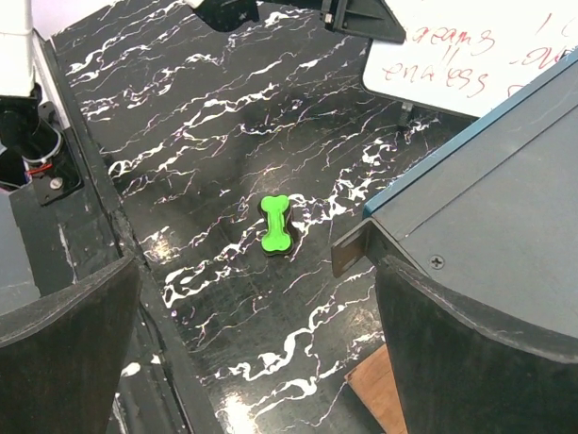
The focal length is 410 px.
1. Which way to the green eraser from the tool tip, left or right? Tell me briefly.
Hmm, right.
